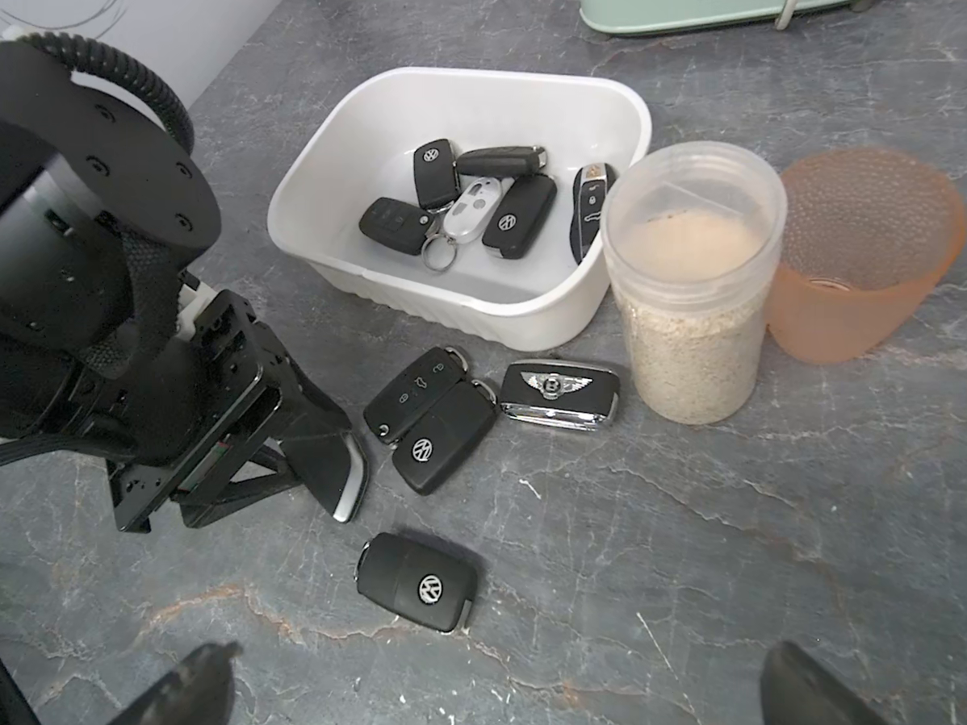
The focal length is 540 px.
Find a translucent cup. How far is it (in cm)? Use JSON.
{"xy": [693, 218], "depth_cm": 20.0}
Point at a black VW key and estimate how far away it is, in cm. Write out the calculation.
Pixel: (441, 440)
Edges: (402, 479), (491, 390)
Span in pixels = √((491 - 402)² + (479 - 390)²) = 126 px
Real span ≈ 6.9 cm
Depth = focal length × real span / span in pixels = 540 × 6.9 / 126 = 29.6 cm
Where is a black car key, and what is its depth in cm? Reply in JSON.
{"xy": [419, 581], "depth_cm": 27.5}
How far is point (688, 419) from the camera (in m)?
0.28
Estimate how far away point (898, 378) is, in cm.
26.3
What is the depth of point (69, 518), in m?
0.40
